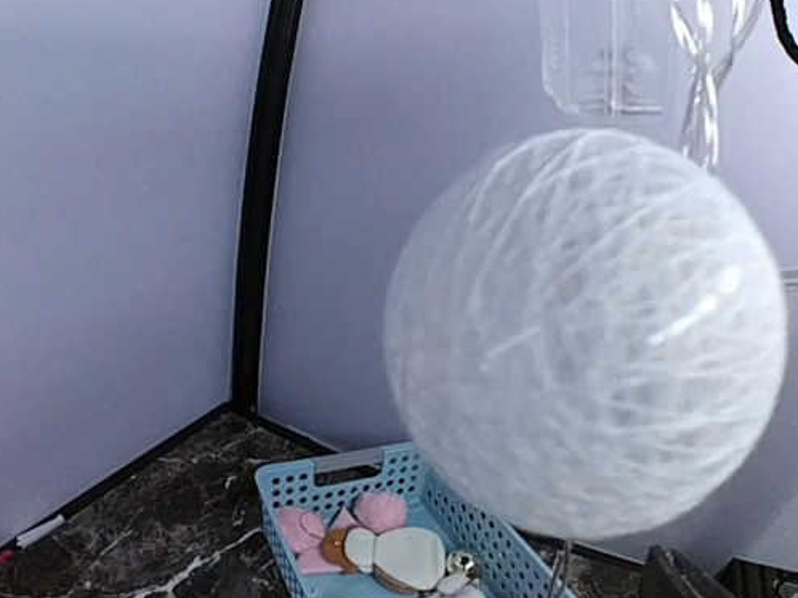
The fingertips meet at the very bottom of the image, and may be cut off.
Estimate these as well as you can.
| the blue basket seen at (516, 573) distance from fingertips | 0.439 m |
